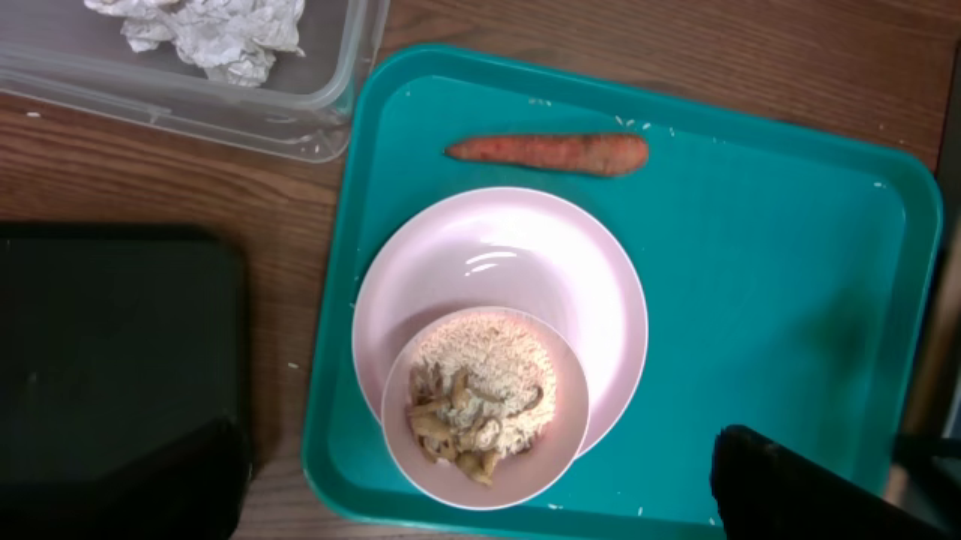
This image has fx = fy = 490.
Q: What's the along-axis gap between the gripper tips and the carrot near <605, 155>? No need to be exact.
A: Roughly 23 centimeters.
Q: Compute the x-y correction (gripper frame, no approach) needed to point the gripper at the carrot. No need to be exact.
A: Right: 8 centimeters, up: 1 centimeter.
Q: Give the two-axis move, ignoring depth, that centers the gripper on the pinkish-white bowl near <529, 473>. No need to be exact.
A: Right: 3 centimeters, down: 17 centimeters.
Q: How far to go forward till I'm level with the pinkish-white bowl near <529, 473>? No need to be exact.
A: Roughly 14 centimeters.
